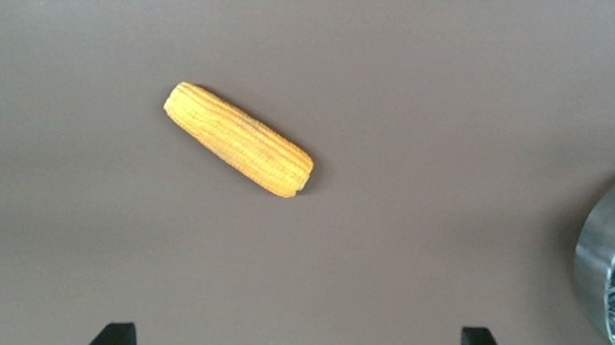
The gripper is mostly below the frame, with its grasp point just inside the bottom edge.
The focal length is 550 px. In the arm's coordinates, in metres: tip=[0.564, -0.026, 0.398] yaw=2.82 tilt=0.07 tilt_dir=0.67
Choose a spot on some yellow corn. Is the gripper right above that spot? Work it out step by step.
Yellow corn: at (259, 152)
Where the gripper would land: (340, 131)
Gap right in the picture ≈ -0.076 m
Gap up in the picture ≈ -0.014 m
Picture right, in the arm's axes = (cos(yaw), sin(yaw)) = (cos(2.82), sin(2.82)) = (-0.949, 0.316)
Picture up, in the arm's axes = (-sin(yaw), cos(yaw)) = (-0.316, -0.949)
Move = gap right × picture right + gap up × picture up = -0.076 × (-0.949, 0.316) + (-0.014) × (-0.316, -0.949) = (0.077, -0.011) m
Goal = tip + move = (0.564, -0.026) + (0.077, -0.011) = (0.641, -0.037) m
Distance to move = √(0.077² + (-0.011)²) = 0.078 m
Lined up (within 0.02 m)? 0.078 ≥ 0.02, so no
